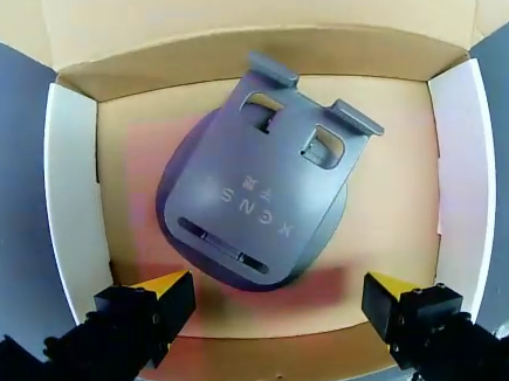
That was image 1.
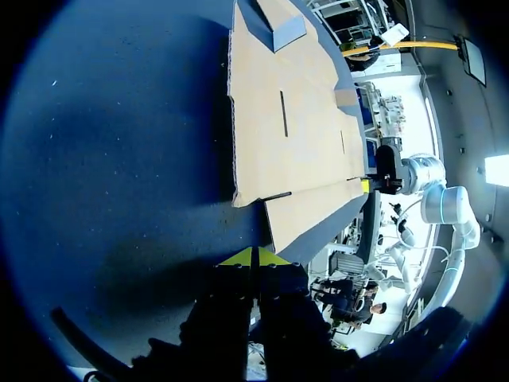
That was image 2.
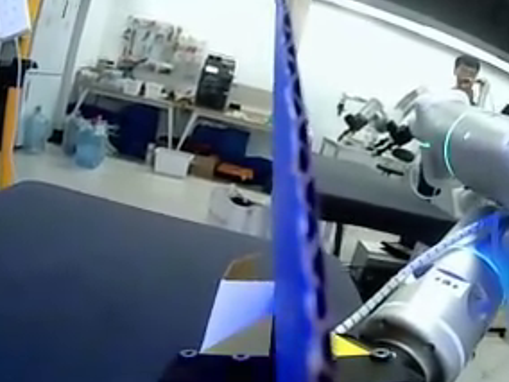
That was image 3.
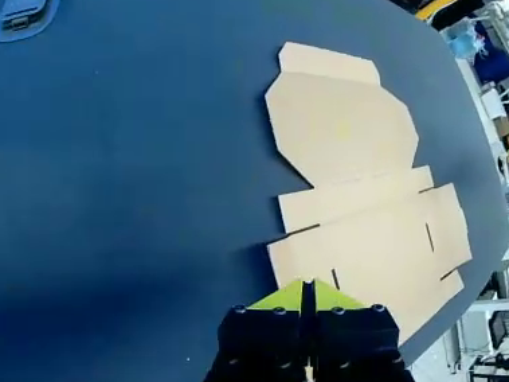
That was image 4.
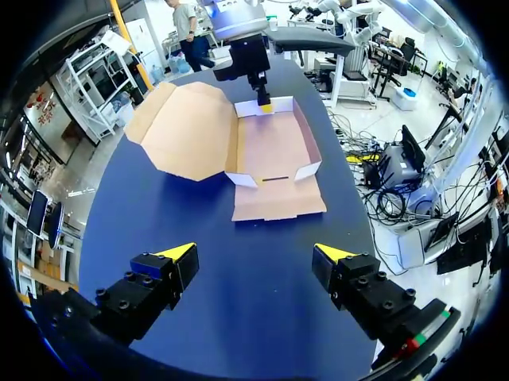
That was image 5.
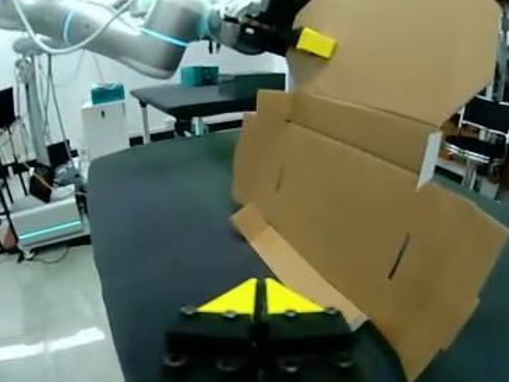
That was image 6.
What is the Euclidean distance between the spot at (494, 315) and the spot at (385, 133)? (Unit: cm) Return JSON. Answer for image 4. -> {"answer_cm": 179.1}
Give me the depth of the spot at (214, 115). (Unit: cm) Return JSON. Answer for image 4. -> {"answer_cm": 25.8}
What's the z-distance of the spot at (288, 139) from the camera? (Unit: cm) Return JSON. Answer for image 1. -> {"answer_cm": 8.7}
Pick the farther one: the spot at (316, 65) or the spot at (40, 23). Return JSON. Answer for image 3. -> {"answer": "spot at (316, 65)"}
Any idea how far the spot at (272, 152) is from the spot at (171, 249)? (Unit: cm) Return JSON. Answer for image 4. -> {"answer_cm": 13.3}
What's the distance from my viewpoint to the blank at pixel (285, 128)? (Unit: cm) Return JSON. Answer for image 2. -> {"answer_cm": 13.3}
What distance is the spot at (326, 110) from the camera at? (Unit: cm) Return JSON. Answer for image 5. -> {"answer_cm": 36.4}
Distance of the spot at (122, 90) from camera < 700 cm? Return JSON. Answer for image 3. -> {"answer": true}
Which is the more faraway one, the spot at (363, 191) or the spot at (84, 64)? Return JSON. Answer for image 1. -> {"answer": "spot at (363, 191)"}
